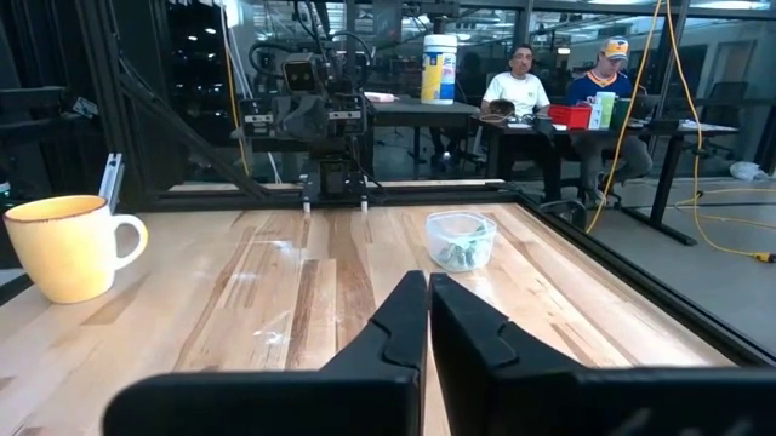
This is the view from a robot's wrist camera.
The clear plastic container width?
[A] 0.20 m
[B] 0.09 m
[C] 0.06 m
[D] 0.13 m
B
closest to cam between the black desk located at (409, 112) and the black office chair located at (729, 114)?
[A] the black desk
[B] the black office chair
A
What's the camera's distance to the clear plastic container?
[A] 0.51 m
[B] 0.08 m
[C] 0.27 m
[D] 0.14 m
A
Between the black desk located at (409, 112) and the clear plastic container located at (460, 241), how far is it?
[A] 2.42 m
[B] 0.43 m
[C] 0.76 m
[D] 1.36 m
C
